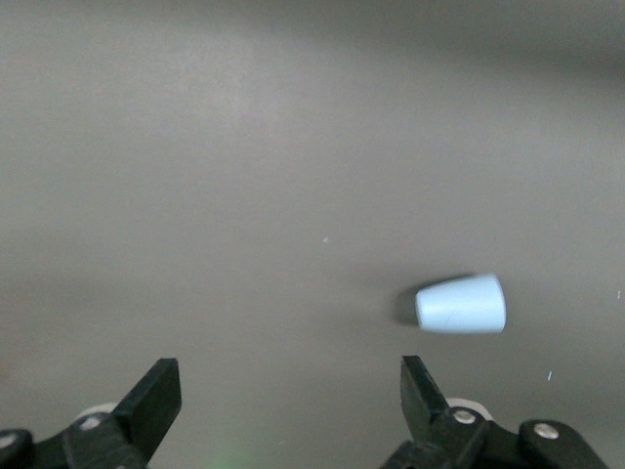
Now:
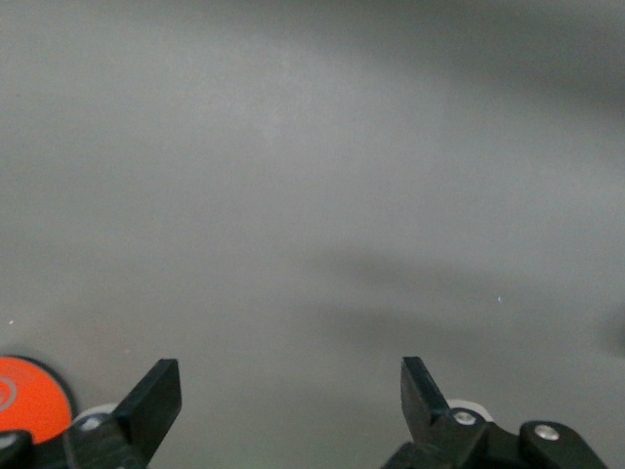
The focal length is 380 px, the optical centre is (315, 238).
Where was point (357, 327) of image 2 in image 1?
[199, 279]
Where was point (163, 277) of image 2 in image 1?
[16, 248]
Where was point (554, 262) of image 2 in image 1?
[368, 201]
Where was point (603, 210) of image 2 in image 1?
[404, 149]
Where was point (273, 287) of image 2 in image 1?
[118, 248]
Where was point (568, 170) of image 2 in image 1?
[367, 114]
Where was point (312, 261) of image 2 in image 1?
[148, 220]
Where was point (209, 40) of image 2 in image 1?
[23, 18]
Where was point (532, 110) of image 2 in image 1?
[325, 61]
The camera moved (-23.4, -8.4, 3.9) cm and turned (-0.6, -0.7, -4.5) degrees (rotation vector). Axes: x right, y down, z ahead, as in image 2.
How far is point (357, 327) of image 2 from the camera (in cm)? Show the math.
In image 1: (199, 279)
Lens distortion: small
Without the rotation = (199, 279) rotated by (0.6, 0.7, 4.5) degrees = (201, 266)
Shift in x = 201 − 357 = -156 px
Pixels from centre = 201 − 315 = -114 px
Depth = (focal length × move right − pixels from centre × move ahead) / shift = (380 × (-23.4) − (-114) × 3.9) / (-156) = (-8892 − (-444.6)) / (-156) = -8447.4 / (-156) = 54.1 cm
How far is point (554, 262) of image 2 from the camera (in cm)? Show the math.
In image 1: (368, 201)
Lens distortion: small
Without the rotation = (368, 201) rotated by (0.6, 0.7, 4.5) degrees = (376, 201)
Shift in x = 376 − 554 = -178 px
Pixels from centre = 376 − 315 = 61 px
Depth = (focal length × move right − pixels from centre × move ahead) / shift = (380 × (-23.4) − 61 × 3.9) / (-178) = (-8892 − 237.9) / (-178) = -9129.9 / (-178) = 51.3 cm
